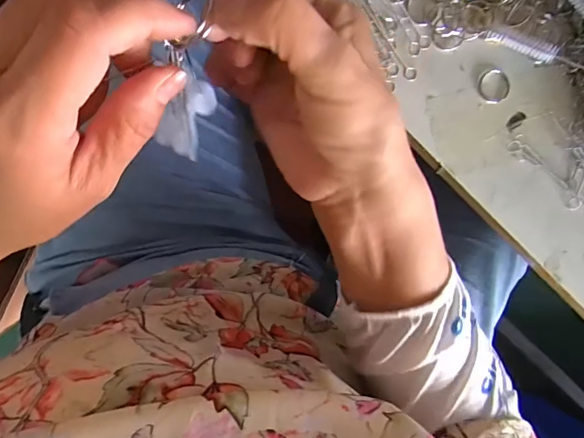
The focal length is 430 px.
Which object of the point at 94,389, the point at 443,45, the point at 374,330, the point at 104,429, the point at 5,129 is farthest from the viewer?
the point at 443,45

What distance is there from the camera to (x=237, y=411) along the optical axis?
0.173 m

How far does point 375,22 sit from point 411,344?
22.4cm

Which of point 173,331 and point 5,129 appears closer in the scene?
point 5,129

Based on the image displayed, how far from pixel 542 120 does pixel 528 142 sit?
0.067 ft

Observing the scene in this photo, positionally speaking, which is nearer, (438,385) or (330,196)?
(330,196)

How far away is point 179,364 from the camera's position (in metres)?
0.204

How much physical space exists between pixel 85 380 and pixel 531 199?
0.330m

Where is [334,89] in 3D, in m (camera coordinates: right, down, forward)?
(0.016, -0.048, 0.159)

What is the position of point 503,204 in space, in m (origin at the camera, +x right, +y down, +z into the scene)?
(0.164, -0.012, 0.334)

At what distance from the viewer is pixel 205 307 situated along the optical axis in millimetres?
267

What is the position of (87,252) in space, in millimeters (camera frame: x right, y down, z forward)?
(-179, 30, 376)

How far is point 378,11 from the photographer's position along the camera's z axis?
309mm

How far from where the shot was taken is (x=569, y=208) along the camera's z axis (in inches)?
13.58

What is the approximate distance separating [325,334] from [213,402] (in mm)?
148

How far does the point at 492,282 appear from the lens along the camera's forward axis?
39.0 cm

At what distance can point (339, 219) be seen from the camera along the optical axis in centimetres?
20.2

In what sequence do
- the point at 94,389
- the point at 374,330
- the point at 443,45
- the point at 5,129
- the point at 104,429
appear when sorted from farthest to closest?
the point at 443,45
the point at 374,330
the point at 94,389
the point at 104,429
the point at 5,129

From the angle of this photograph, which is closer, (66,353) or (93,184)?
(93,184)

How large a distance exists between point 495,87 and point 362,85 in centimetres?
21.2

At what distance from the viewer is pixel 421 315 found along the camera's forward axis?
8.66 inches

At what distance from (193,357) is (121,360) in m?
0.033

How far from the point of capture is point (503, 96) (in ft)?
1.077
